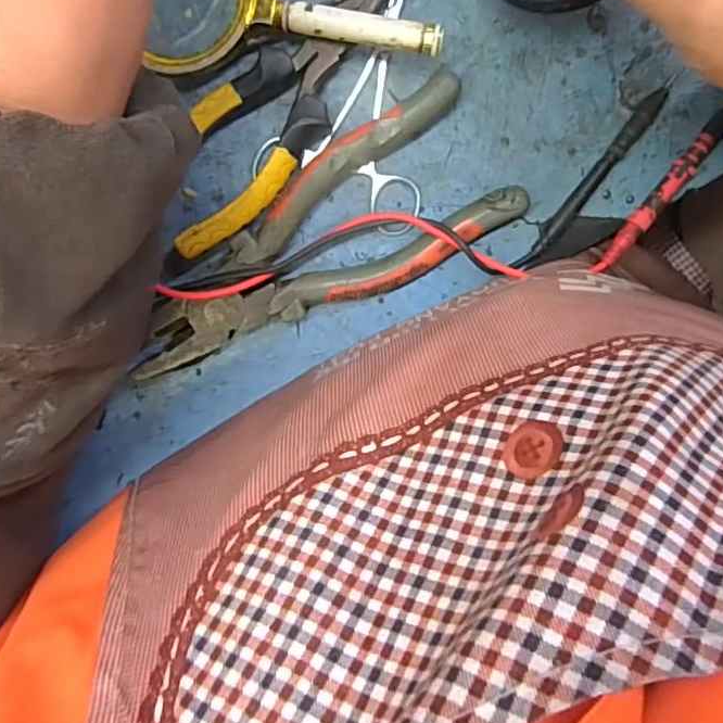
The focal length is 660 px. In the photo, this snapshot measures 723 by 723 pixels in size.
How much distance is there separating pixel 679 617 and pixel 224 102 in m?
0.25

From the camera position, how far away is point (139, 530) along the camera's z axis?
0.24 meters

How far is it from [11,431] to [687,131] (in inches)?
12.12

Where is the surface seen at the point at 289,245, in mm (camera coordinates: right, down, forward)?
(-33, -56, 307)

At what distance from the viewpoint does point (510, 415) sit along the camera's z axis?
7.62 inches

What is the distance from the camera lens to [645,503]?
0.483ft

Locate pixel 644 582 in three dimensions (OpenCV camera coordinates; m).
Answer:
(0.056, 0.041, 0.135)

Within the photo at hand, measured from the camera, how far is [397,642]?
170mm

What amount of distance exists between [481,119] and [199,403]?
191 millimetres

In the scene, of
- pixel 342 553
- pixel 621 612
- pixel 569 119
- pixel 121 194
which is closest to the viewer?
pixel 621 612

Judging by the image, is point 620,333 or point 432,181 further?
point 432,181

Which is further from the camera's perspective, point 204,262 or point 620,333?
point 204,262

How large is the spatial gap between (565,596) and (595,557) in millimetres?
10

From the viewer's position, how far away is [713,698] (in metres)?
0.14

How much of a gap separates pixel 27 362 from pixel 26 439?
1.50 inches

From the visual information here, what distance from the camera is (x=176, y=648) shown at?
7.58 inches

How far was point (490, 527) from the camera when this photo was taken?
177 millimetres

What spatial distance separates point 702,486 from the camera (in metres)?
0.15

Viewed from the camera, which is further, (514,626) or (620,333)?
(620,333)

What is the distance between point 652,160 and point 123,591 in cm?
28.4

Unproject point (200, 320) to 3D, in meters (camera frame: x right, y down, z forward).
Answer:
(-0.072, -0.021, 0.306)

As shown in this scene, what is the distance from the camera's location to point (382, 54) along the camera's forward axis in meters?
0.29

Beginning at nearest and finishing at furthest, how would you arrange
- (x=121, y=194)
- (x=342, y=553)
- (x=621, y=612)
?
(x=621, y=612) → (x=121, y=194) → (x=342, y=553)
